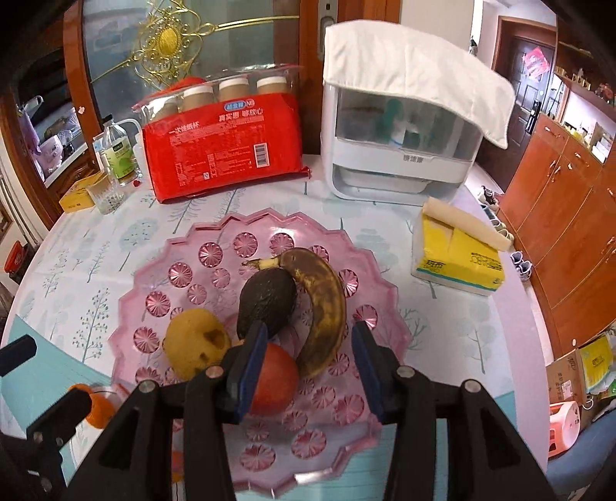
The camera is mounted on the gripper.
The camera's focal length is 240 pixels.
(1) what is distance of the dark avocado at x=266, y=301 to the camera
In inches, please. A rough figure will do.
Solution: The camera is 8 inches from the dark avocado at x=266, y=301.
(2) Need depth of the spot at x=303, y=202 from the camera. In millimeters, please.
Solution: Looks like 382 millimeters.
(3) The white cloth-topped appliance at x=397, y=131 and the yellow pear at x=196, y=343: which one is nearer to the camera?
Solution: That's the yellow pear.
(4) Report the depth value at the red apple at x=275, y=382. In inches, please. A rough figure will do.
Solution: 6 inches, roughly.
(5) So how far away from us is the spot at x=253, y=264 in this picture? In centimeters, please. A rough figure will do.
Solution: The camera is 26 centimeters from the spot at x=253, y=264.
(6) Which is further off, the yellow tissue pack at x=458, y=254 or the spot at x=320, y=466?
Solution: My answer is the yellow tissue pack at x=458, y=254.
